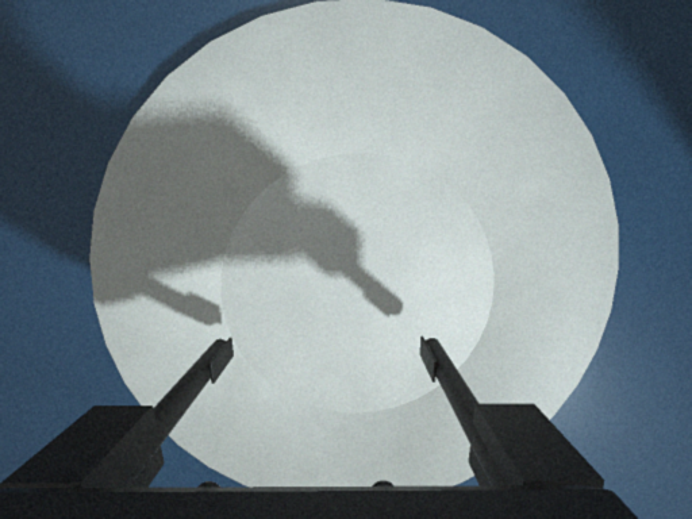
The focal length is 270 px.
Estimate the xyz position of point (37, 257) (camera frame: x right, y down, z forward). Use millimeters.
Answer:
(-164, -1, 141)

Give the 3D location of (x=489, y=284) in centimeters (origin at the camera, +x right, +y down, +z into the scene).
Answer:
(8.0, 1.4, 14.8)

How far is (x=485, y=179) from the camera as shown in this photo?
131 mm

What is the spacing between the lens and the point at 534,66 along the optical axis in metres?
0.113

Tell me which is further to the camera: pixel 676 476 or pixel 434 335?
pixel 676 476

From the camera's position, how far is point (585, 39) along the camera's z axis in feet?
0.414

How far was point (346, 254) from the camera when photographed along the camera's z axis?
0.466 ft

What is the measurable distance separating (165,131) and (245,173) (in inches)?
1.40

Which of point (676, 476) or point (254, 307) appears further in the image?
point (676, 476)

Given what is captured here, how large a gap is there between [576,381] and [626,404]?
0.066 meters

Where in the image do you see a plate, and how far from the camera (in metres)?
(353, 242), 0.141 metres

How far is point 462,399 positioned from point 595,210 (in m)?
0.114

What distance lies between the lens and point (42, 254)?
0.141m

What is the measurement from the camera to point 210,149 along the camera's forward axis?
4.77 inches

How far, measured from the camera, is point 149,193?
0.402 ft

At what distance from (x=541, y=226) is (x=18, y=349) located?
296 millimetres

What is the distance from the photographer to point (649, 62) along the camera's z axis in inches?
5.09

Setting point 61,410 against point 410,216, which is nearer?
point 410,216
